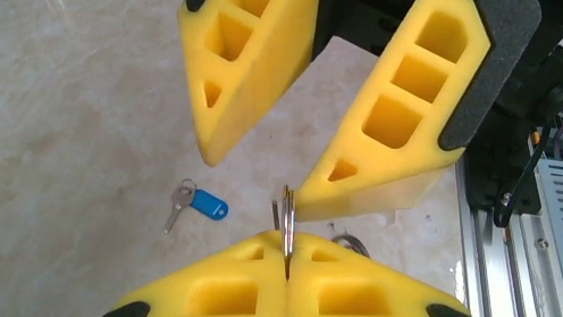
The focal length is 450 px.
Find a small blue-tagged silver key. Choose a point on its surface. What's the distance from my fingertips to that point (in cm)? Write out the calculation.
Where the fingertips would meet: pixel (287, 256), depth ≈ 9.4 cm
Small blue-tagged silver key: pixel (207, 203), depth ≈ 46.9 cm
Ahead = object depth - fingertip depth = 46.9 - 9.4 = 37.5 cm
Right of the fingertips ≈ -8.1 cm
Down from the fingertips ≈ 8.2 cm
Total distance = sqrt(ahead^2 + right^2 + down^2) = sqrt(37.5^2 + (-8.1)^2 + 8.2^2) = 39.2 cm
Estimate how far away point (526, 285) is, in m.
0.41
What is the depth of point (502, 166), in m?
0.48
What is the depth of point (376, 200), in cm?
10.4
